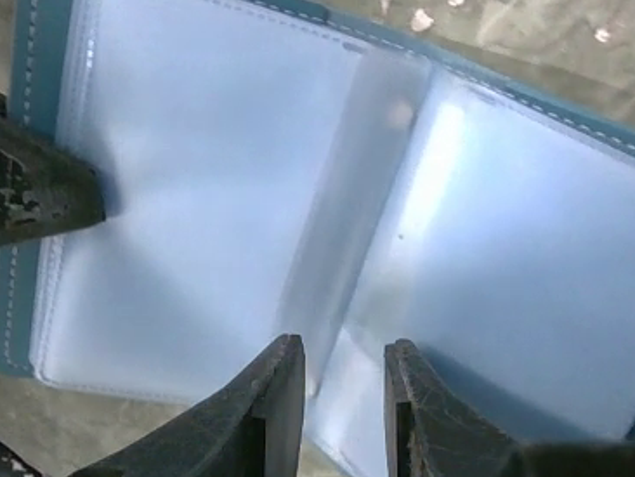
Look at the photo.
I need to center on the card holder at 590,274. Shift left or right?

Going by the photo, right.

